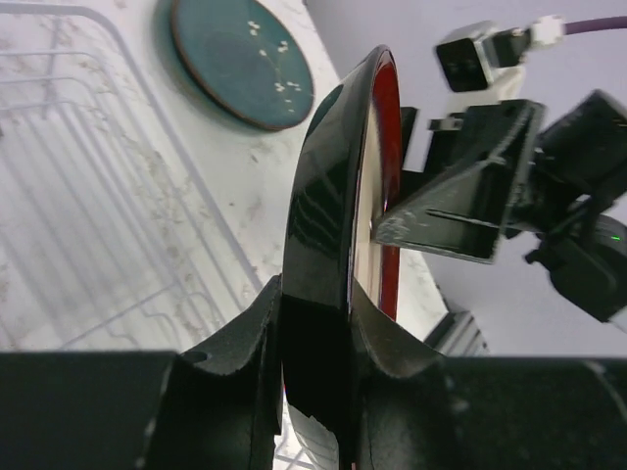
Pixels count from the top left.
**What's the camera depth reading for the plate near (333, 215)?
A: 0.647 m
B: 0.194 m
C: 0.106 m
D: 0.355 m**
C: 0.106 m

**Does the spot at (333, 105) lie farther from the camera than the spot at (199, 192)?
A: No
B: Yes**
A: No

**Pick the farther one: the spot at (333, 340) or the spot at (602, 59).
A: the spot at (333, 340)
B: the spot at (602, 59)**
B: the spot at (602, 59)

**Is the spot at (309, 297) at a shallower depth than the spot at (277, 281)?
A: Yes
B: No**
A: Yes

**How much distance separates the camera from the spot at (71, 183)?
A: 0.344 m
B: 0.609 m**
A: 0.344 m

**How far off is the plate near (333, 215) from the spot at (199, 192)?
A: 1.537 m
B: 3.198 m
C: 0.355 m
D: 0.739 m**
C: 0.355 m

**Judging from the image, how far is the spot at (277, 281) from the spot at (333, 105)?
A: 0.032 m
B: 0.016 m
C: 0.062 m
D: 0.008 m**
C: 0.062 m

